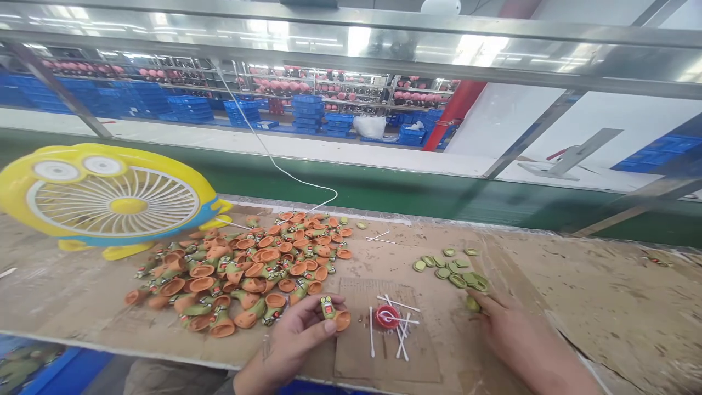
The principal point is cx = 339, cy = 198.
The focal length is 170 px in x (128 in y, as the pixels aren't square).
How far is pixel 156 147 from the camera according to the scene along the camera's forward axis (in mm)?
822

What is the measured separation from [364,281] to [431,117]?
3.901 m

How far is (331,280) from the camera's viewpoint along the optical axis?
1.169ft

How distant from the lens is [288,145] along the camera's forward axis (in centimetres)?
103.1

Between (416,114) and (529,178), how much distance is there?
19.068 feet

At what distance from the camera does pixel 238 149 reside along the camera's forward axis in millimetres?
904

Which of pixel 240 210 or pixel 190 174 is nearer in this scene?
pixel 190 174

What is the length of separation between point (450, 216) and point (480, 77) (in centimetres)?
77.8

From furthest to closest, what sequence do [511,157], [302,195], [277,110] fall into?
[277,110], [511,157], [302,195]

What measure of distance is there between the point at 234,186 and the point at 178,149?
520 millimetres

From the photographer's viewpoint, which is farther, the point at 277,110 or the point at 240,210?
the point at 277,110

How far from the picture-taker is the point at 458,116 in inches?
61.31

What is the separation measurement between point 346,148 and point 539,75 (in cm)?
76.9

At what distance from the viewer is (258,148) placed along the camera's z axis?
93.8 centimetres

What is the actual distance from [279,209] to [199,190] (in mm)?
208

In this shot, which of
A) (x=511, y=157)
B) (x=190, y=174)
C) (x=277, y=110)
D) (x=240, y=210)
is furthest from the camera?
(x=277, y=110)

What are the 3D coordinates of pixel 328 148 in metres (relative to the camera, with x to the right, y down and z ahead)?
(-0.068, -0.398, 1.028)

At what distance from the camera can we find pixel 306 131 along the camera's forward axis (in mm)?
3320

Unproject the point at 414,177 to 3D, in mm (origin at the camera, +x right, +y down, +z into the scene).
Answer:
(345, -132, 795)

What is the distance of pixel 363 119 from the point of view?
339.4 cm

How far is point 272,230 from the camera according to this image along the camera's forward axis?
41.4 cm

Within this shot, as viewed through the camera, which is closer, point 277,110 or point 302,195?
point 302,195

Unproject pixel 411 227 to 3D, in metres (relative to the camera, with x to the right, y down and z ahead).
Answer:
(0.209, 0.110, 0.501)
